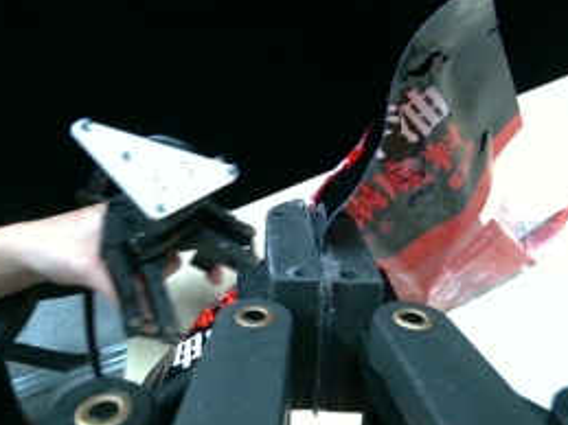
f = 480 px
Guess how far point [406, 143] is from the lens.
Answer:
around 10.2 cm
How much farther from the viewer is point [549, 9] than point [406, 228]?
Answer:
around 94.6 cm
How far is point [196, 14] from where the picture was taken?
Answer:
around 94.0 cm
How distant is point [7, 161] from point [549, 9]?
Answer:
around 126.4 cm
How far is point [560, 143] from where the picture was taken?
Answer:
around 43.5 cm
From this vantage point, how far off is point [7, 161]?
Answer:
around 105.3 cm
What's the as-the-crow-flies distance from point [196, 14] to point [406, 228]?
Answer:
around 93.0 cm
